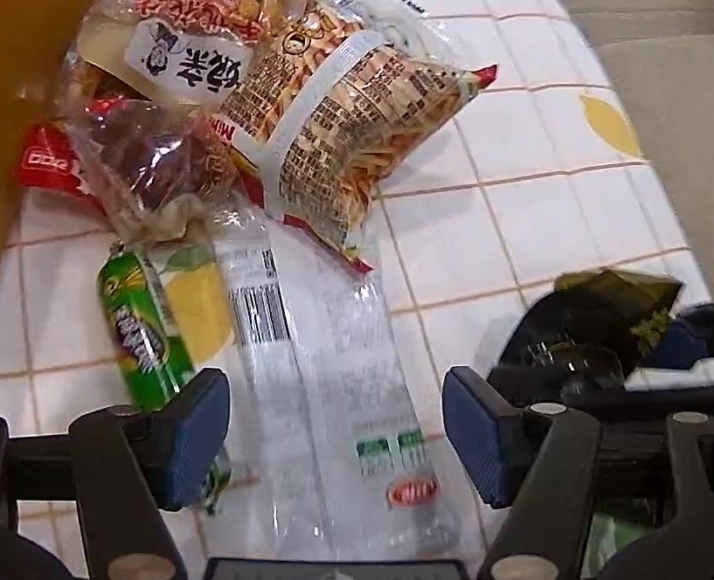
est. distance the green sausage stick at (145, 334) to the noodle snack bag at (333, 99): 9.8 cm
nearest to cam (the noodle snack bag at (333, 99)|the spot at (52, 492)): the spot at (52, 492)
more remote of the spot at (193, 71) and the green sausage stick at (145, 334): the spot at (193, 71)
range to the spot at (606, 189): 30.3 cm
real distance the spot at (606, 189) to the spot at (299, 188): 16.5 cm
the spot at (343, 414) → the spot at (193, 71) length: 14.7 cm
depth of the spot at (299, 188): 22.0 cm
